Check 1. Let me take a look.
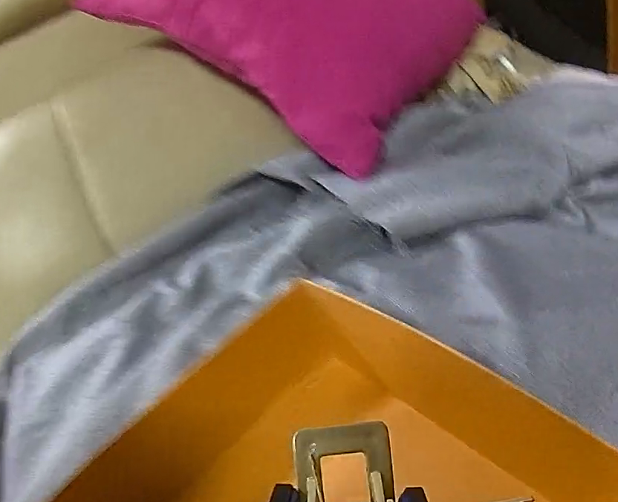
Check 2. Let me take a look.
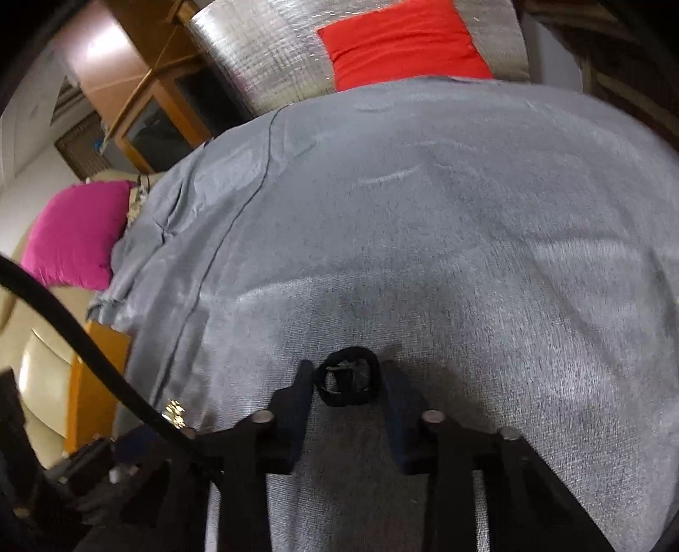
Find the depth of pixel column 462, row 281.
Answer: 133mm.
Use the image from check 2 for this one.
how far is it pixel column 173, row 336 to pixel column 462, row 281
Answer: 269mm.
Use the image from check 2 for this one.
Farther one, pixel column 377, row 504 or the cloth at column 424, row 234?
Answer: The cloth at column 424, row 234.
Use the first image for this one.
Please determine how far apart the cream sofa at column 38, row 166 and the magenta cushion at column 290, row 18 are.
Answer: 288mm.
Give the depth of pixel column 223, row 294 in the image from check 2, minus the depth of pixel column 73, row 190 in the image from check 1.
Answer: -183mm.
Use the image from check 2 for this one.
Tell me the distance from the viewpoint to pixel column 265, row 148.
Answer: 399mm.
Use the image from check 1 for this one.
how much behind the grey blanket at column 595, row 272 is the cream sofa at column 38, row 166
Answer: 127mm.
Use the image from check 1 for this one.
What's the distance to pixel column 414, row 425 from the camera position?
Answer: 205mm.
